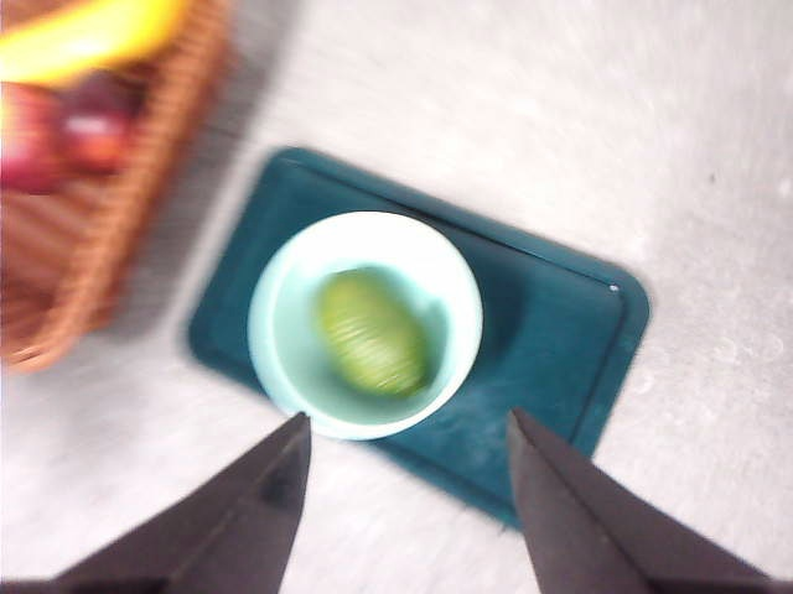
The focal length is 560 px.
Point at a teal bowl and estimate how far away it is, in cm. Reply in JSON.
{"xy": [280, 358], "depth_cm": 30.9}
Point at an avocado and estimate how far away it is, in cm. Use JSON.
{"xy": [372, 332], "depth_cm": 29.8}
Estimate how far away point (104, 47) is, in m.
0.352
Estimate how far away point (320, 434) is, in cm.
35.2
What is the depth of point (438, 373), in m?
0.304
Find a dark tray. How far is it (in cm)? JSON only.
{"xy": [556, 334], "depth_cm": 32.9}
